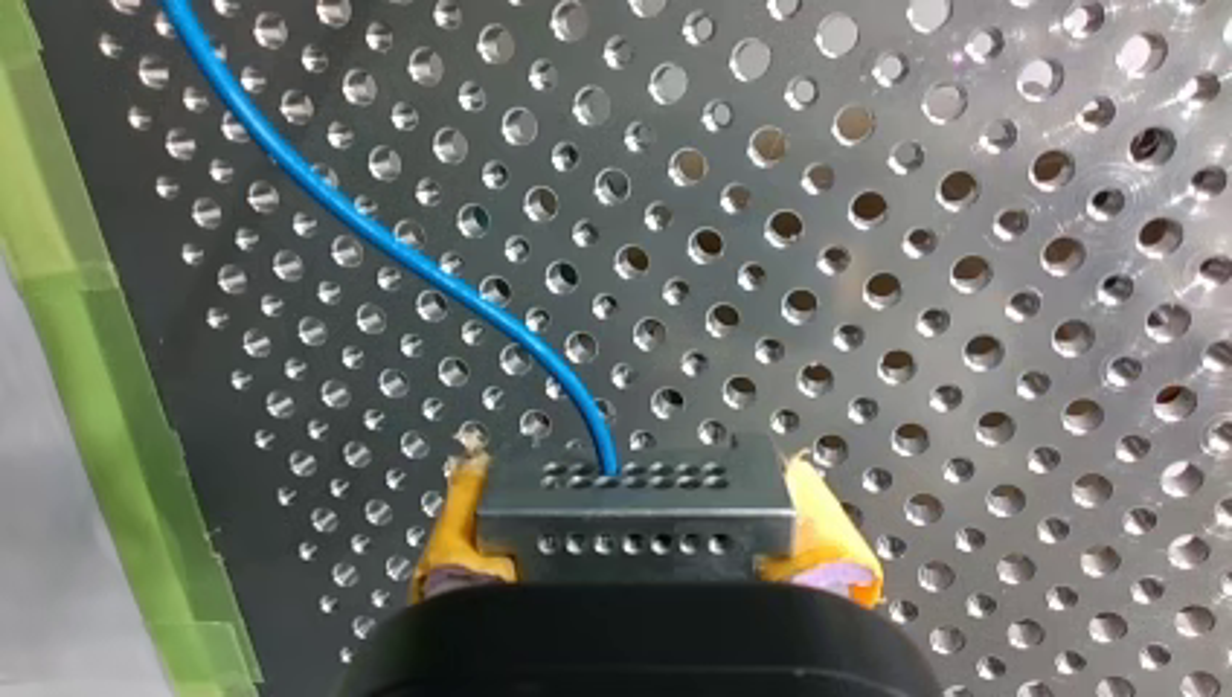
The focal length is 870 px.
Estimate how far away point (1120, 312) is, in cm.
20.4
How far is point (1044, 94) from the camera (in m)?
0.19
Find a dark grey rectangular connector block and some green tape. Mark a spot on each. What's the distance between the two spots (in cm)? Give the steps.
Dark grey rectangular connector block: pixel (678, 521), depth ≈ 10.9 cm
Green tape: pixel (53, 245), depth ≈ 27.2 cm
Gap across the image ≈ 19.2 cm
Depth gap = 27.2 − 10.9 = 16.3 cm
Straight-line distance = √(gap across the image² + depth gap²) = √(19.2² + 16.3²) = 25.2 cm
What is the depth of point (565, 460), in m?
0.12
